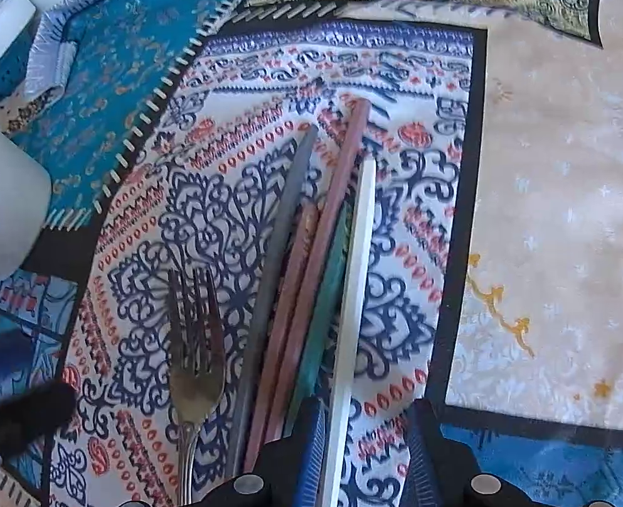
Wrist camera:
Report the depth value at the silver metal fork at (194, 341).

14.5 cm

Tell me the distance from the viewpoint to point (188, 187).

17.6 cm

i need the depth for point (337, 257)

13.9 cm

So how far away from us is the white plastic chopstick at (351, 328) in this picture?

13.0 cm

